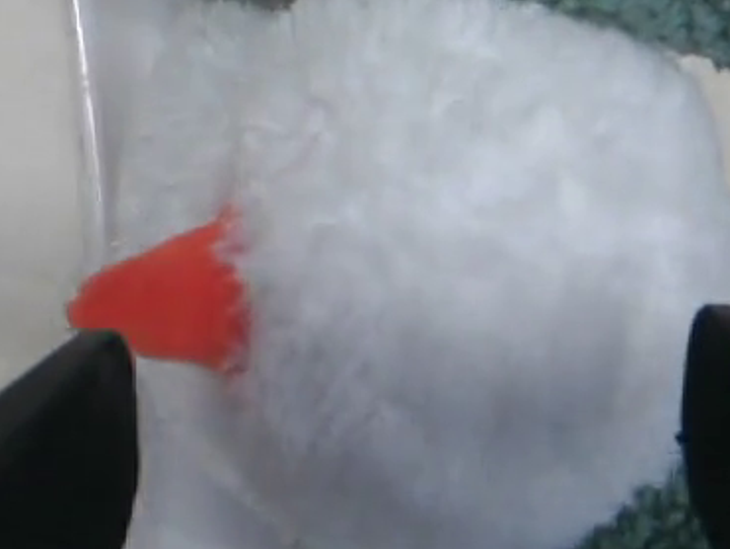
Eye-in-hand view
hey which is further back, the spot at (30, 232) or the spot at (671, 275)
Reply in plain English.

Ranking the spot at (30, 232) and the spot at (671, 275) by depth, the farther comes out as the spot at (30, 232).

I'd like the distance from the camera to the snowman at (470, 261). Reply in plain English.

Along the camera's viewing axis, the snowman at (470, 261) is 0.131 metres out.

Is the spot at (127, 301) more distant from the camera than 0.3 metres? True or false?

False.

How much distance separates the camera from the spot at (332, 66)? Reply in plain English.

From the viewpoint of this photo, the spot at (332, 66) is 0.142 metres away.

